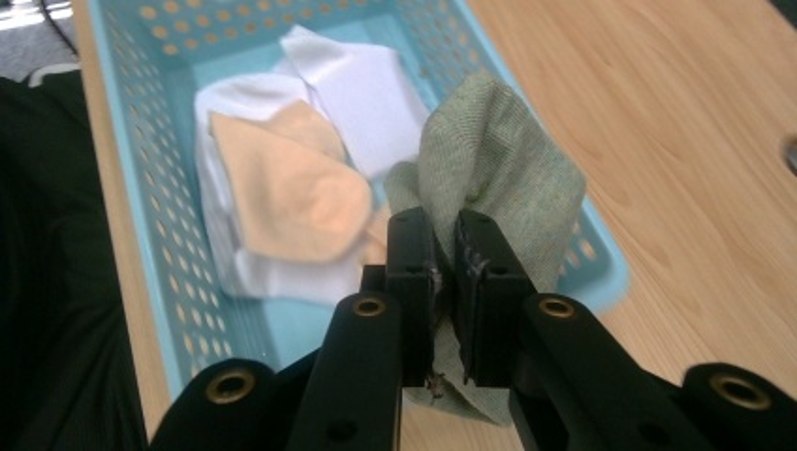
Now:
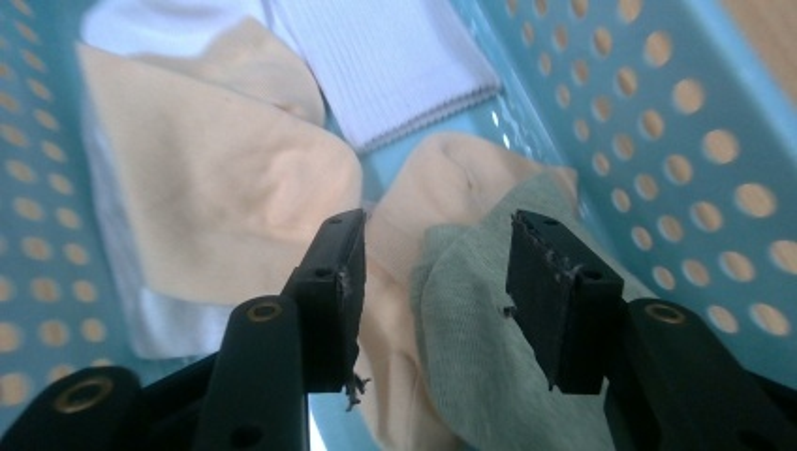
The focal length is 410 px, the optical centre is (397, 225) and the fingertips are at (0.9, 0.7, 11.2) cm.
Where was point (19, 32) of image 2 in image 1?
[160, 101]
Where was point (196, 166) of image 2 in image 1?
[274, 183]
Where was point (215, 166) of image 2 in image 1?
[284, 184]
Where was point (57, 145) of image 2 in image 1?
[181, 168]
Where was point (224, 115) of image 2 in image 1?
[291, 155]
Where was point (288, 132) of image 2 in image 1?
[328, 167]
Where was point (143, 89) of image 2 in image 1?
[246, 137]
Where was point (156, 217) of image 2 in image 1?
[254, 209]
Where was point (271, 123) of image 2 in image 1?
[319, 161]
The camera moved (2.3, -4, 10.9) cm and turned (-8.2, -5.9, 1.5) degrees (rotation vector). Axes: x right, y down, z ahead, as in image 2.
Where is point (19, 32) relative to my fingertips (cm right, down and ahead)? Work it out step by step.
Same point in image 1: (160, 101)
Lens distortion: small
Corrected for the turn = (160, 101) rotated by (8.2, 5.9, -1.5) degrees = (199, 48)
Disparity in x = 199 − 19 = 180 px
Pixels from centre = 199 − 397 = -198 px
Depth = (focal length × move right − pixels from centre × move ahead) / disparity = (410 × 2.3 − (-198) × 10.9) / 180 = (943 − (-2158.2)) / 180 = 3101.2 / 180 = 17.2 cm
Right of the camera = (x − centre x) × depth / focal length = (19 − 397) × 17.2 / 410 = -15.9 cm
Down from the camera = (y − centre y) × depth / focal length = (32 − 225) × 17.2 / 410 = -8.1 cm
Offset = (right, down, depth) − fingertips = (-15.9, -8.1, 17.2) − (0.9, 0.7, 11.2) = (-16.8, -8.8, 6.0) cm
Would closing now pinch that exact spot? no
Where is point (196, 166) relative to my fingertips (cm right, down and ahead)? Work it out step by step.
Same point in image 1: (274, 183)
Lens distortion: small
Corrected for the turn = (274, 183) rotated by (8.2, 5.9, -1.5) degrees = (315, 127)
Disparity in x = 315 − 196 = 119 px
Pixels from centre = 315 − 397 = -82 px
Depth = (focal length × move right − pixels from centre × move ahead) / disparity = (410 × 2.3 − (-82) × 10.9) / 119 = (943 − (-893.8)) / 119 = 1836.8 / 119 = 15.4 cm
Right of the camera = (x − centre x) × depth / focal length = (196 − 397) × 15.4 / 410 = -7.5 cm
Down from the camera = (y − centre y) × depth / focal length = (166 − 225) × 15.4 / 410 = -2.2 cm
Offset = (right, down, depth) − fingertips = (-7.5, -2.2, 15.4) − (0.9, 0.7, 11.2) = (-8.4, -2.9, 4.2) cm
Would closing now pinch that exact spot? no
